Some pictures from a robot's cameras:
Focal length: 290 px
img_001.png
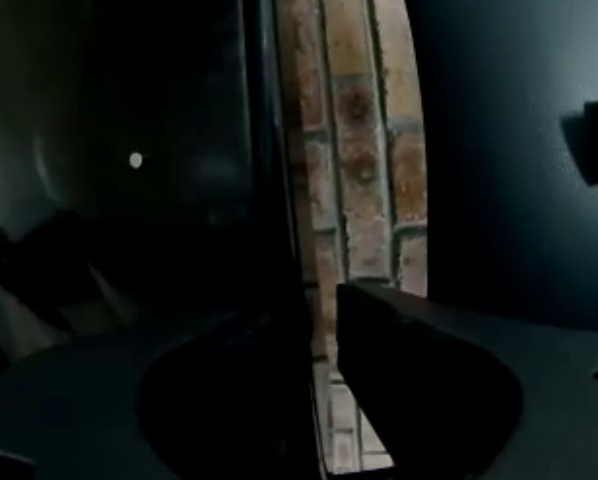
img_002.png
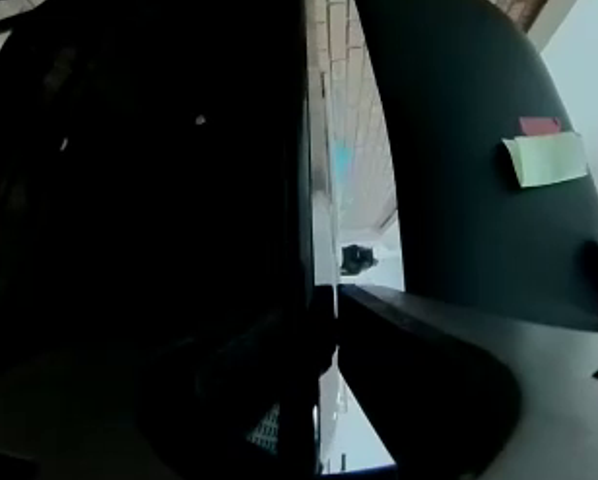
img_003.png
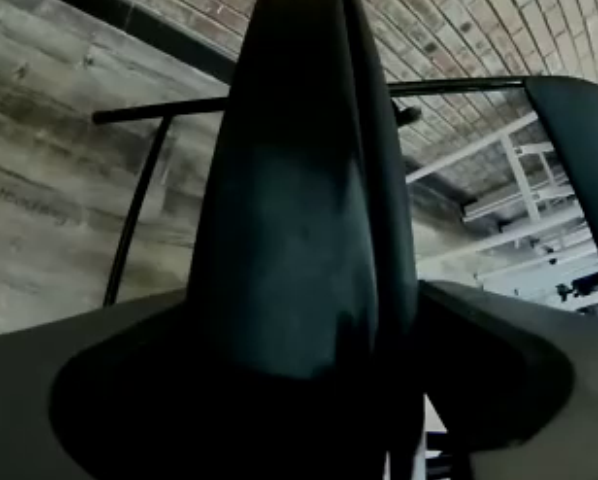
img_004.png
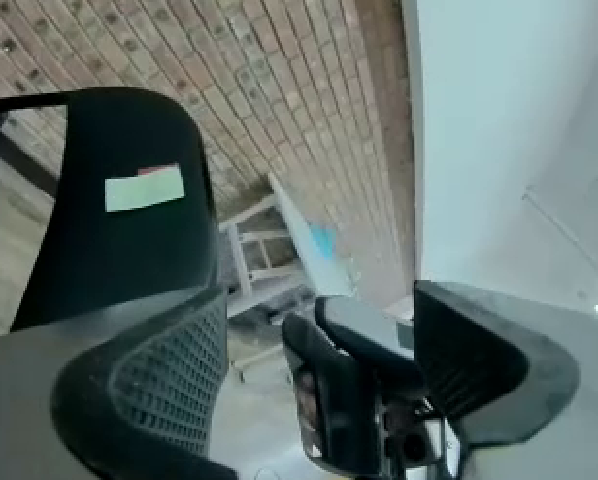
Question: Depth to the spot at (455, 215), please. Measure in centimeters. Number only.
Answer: 200.0

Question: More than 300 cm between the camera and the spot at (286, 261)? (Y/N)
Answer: N

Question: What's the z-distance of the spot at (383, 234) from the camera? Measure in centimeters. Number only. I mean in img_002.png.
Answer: 399.3

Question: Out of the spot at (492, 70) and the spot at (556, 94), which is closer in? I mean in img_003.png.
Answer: spot at (556, 94)

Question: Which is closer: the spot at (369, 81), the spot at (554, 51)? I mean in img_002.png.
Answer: spot at (554, 51)

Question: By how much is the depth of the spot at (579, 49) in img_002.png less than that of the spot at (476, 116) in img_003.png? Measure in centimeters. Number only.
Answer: 35.4

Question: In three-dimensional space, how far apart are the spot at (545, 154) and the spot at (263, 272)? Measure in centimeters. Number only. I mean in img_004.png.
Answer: 247.1

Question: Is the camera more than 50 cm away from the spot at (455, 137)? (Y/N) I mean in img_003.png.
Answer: Y

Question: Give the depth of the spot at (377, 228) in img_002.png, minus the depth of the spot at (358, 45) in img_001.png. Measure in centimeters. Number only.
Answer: 392.0

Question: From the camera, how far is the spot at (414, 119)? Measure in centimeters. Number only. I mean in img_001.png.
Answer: 27.8

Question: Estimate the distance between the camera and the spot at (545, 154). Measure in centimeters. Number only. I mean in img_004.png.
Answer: 195.2

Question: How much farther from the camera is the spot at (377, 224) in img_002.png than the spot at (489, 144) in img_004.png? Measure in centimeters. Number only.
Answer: 257.1

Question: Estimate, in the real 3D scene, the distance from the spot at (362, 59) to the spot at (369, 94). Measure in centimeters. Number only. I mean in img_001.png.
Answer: 4.0

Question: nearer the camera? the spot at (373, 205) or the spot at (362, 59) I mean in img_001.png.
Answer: spot at (362, 59)

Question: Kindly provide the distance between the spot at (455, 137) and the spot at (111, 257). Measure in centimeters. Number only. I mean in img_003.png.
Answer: 116.6

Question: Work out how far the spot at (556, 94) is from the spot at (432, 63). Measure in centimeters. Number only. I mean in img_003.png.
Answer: 50.8

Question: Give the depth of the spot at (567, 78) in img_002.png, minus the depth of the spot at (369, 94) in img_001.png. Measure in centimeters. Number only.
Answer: 40.3

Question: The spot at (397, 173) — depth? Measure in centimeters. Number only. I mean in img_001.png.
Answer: 30.4

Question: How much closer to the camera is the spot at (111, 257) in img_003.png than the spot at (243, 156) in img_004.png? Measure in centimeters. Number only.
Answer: 54.0

